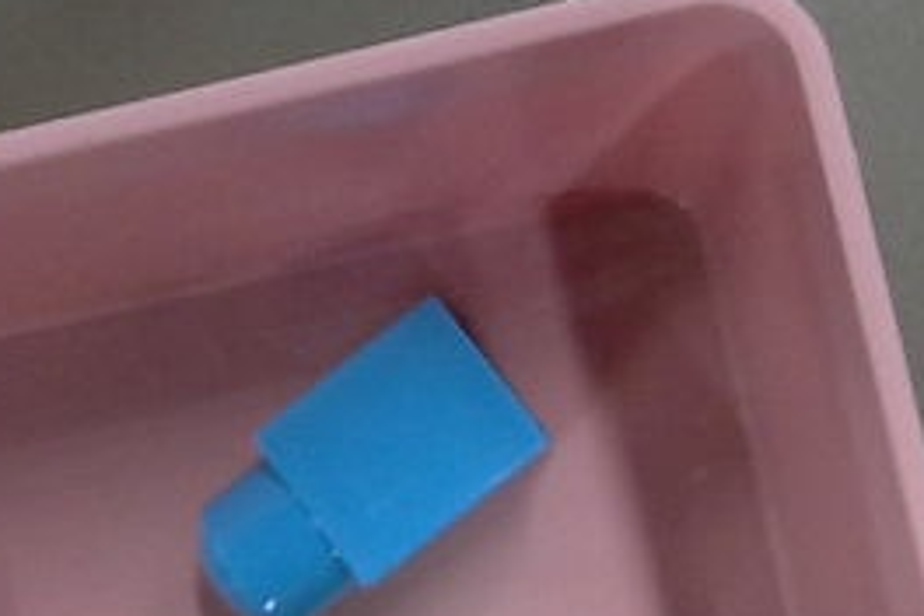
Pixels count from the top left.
how wide would u say the small blue block at (411,432) is
Answer in centimeters.
3.1 centimetres
Length of the small blue block at (411,432) (longest side) in centimeters?
5.8 centimetres
